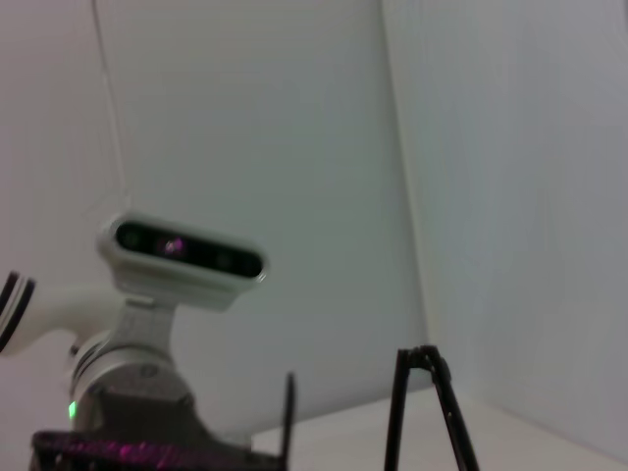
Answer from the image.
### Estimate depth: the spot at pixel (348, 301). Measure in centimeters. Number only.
77.4

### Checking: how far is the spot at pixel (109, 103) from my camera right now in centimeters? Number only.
66.7

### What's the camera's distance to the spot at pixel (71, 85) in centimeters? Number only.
65.4

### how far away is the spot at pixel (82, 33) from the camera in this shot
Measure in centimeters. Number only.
65.4

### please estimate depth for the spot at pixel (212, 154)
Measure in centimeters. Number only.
70.8

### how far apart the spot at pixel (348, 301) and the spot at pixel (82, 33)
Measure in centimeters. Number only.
44.2

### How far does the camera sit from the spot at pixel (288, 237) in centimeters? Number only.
74.4

